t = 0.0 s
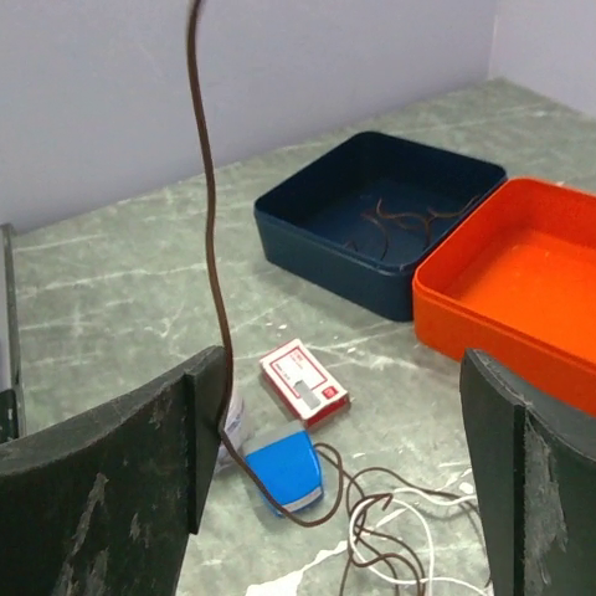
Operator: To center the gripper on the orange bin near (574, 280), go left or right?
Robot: Right
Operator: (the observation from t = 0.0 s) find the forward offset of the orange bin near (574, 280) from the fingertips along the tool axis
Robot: 0.235 m
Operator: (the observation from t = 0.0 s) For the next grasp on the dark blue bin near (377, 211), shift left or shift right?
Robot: Right
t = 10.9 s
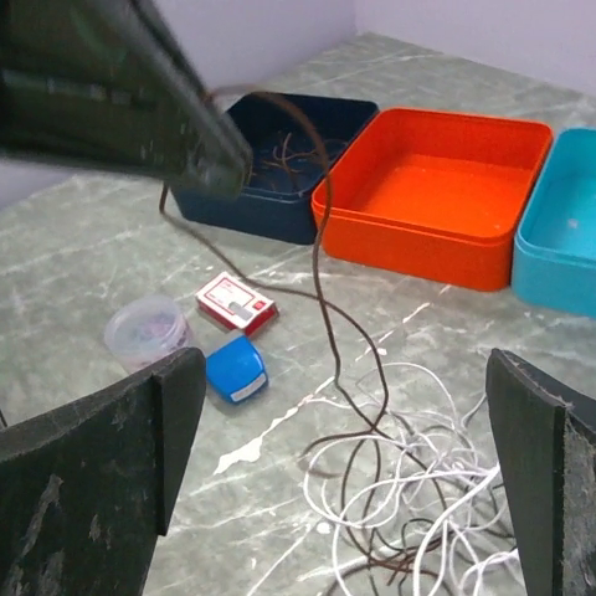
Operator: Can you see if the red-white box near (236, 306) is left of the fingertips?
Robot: Yes
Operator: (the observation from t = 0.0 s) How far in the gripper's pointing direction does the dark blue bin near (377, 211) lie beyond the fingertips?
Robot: 0.360 m
